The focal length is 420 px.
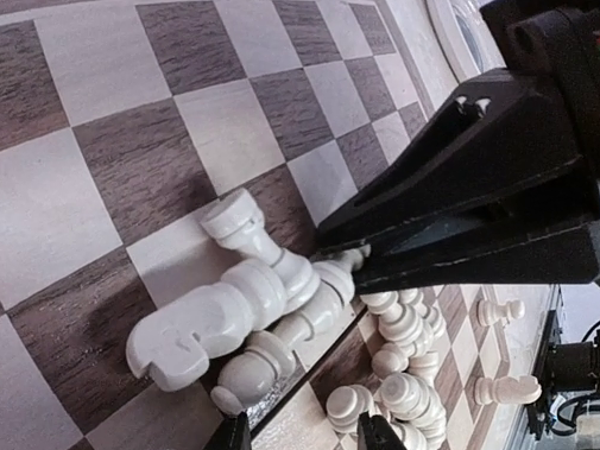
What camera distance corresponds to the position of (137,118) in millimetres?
96

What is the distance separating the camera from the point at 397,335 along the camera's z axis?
0.141 meters

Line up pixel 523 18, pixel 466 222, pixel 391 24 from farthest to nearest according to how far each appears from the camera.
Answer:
pixel 391 24 → pixel 466 222 → pixel 523 18

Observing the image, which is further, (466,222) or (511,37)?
(466,222)

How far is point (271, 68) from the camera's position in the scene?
13.6 centimetres

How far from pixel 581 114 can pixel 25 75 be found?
0.126 m

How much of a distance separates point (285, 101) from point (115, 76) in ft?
0.200

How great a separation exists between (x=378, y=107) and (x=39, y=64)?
14.4cm

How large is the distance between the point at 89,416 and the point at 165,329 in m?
0.026

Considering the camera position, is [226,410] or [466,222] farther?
[466,222]

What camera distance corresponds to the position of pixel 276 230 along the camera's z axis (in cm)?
12.3

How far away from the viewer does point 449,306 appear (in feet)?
0.663

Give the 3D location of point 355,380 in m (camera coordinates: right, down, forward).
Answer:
(0.019, 0.053, 0.137)

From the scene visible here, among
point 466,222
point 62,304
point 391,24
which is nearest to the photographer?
point 62,304

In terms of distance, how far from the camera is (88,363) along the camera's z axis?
0.250ft

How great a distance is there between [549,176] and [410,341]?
0.256 feet

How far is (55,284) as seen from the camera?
7.5 centimetres

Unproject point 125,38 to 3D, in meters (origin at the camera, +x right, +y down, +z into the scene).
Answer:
(-0.046, -0.049, 0.096)

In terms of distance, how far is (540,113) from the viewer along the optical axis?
0.274 feet

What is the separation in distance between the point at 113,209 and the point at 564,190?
113mm

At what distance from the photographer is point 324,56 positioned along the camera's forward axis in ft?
0.529

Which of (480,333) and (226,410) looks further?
(480,333)

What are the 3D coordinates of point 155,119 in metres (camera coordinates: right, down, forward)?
(-0.037, -0.027, 0.100)
